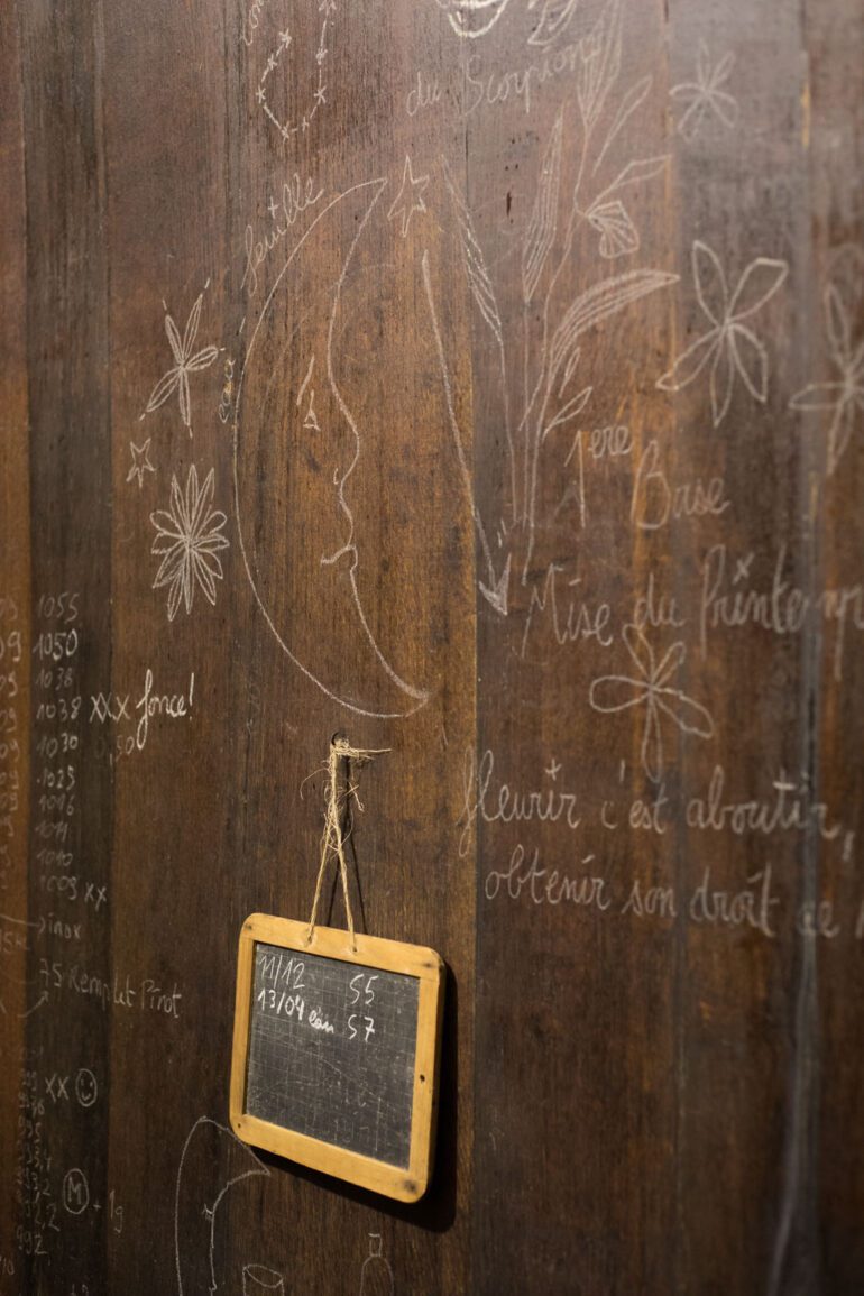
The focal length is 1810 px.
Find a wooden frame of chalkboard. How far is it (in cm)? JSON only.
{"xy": [424, 1054], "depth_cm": 132.1}
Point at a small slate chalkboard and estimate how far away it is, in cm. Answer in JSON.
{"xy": [337, 1051], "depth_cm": 138.0}
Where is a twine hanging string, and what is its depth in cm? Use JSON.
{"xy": [337, 821], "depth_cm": 140.0}
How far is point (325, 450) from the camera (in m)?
1.420
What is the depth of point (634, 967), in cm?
123.2
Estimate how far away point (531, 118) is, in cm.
129.3
